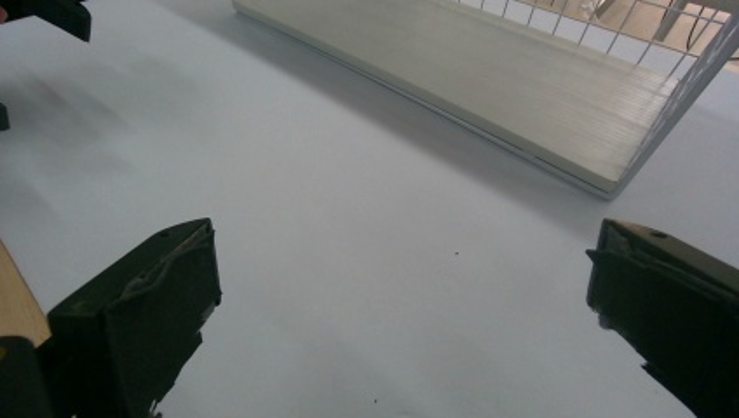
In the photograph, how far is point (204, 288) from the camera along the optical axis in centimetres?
8.2

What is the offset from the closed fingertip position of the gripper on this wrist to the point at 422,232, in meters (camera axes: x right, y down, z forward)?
(0.023, 0.005, 0.113)

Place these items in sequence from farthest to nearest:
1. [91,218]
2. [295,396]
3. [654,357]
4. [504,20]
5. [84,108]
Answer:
[504,20], [84,108], [91,218], [295,396], [654,357]

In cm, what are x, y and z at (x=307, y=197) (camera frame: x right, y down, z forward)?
(-3.9, -0.8, 24.3)

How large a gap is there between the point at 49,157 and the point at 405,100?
0.263 meters

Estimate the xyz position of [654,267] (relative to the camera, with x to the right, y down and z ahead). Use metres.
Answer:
(0.055, 0.011, 0.071)

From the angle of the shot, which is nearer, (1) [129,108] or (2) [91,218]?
(2) [91,218]

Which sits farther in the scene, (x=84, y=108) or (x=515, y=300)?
(x=84, y=108)

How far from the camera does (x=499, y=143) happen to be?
0.879 feet

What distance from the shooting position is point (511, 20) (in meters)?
0.362

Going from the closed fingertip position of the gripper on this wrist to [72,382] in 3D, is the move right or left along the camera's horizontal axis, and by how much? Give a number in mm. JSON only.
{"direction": "left", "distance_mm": 54}

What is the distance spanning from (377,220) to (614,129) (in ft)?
0.587

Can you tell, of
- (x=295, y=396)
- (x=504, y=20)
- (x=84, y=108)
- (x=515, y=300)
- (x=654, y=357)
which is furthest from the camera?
(x=504, y=20)

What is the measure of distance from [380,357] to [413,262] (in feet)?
0.184

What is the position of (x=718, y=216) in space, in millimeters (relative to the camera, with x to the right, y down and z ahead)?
(215, 4, 230)

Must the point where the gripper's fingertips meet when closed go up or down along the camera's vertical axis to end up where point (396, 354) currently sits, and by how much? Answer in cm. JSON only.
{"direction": "down", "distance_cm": 6.1}

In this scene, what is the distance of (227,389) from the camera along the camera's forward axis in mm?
173

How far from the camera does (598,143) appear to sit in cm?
25.2

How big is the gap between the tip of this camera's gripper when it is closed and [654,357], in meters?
0.064

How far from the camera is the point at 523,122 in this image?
0.264 metres

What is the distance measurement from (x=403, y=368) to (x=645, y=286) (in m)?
0.126

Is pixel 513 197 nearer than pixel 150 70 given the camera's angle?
Yes

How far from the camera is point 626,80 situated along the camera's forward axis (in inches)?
11.74

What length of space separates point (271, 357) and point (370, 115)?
18.9cm

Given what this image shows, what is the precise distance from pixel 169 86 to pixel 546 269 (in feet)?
1.050

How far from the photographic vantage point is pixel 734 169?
0.255m

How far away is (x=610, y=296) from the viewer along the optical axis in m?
0.081
